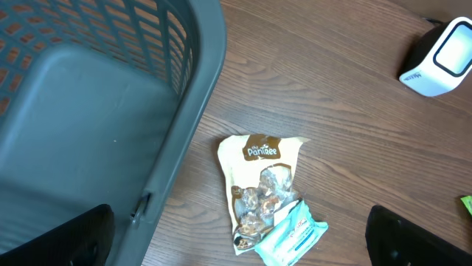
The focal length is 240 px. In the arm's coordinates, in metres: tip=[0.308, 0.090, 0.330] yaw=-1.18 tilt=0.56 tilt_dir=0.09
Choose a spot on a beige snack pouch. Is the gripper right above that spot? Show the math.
Beige snack pouch: at (258, 157)
Where the gripper would land: (202, 166)
Error right in the picture: about 0.092 m
Error up in the picture: about 0.016 m
Picture right, in the arm's axes = (cos(yaw), sin(yaw)) = (cos(-1.18), sin(-1.18)) = (0.381, -0.925)
Picture up, in the arm's axes = (-sin(yaw), cos(yaw)) = (0.925, 0.381)
Move = error right * picture right + error up * picture up = 0.092 * (0.381, -0.925) + 0.016 * (0.925, 0.381) = (0.050, -0.079) m
New position = tip + move = (0.308, 0.090) + (0.050, -0.079) = (0.358, 0.011) m
Length of the move = sqrt(0.050^2 + (-0.079)^2) = 0.093 m
Lined up (within 0.02 m)? 0.093 >= 0.02, so no
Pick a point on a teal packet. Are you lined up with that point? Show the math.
Teal packet: at (290, 239)
Where the gripper would land: (202, 166)
Error right in the picture: about 0.152 m
Error up in the picture: about -0.124 m
Picture right, in the arm's axes = (cos(yaw), sin(yaw)) = (cos(-1.18), sin(-1.18)) = (0.381, -0.925)
Picture up, in the arm's axes = (-sin(yaw), cos(yaw)) = (0.925, 0.381)
Move = error right * picture right + error up * picture up = 0.152 * (0.381, -0.925) + (-0.124) * (0.925, 0.381) = (-0.057, -0.188) m
New position = tip + move = (0.308, 0.090) + (-0.057, -0.188) = (0.251, -0.098) m
Length of the move = sqrt((-0.057)^2 + (-0.188)^2) = 0.196 m
Lined up (within 0.02 m)? 0.196 >= 0.02, so no
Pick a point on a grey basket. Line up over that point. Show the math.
Grey basket: at (112, 63)
Where the gripper would land: (202, 166)
Error right in the picture: about -0.149 m
Error up in the picture: about 0.168 m
Picture right, in the arm's axes = (cos(yaw), sin(yaw)) = (cos(-1.18), sin(-1.18)) = (0.381, -0.925)
Picture up, in the arm's axes = (-sin(yaw), cos(yaw)) = (0.925, 0.381)
Move = error right * picture right + error up * picture up = -0.149 * (0.381, -0.925) + 0.168 * (0.925, 0.381) = (0.099, 0.202) m
New position = tip + move = (0.308, 0.090) + (0.099, 0.202) = (0.407, 0.292) m
Length of the move = sqrt(0.099^2 + 0.202^2) = 0.225 m
Lined up before the move (within 0.02 m)? 0.225 >= 0.02, so no
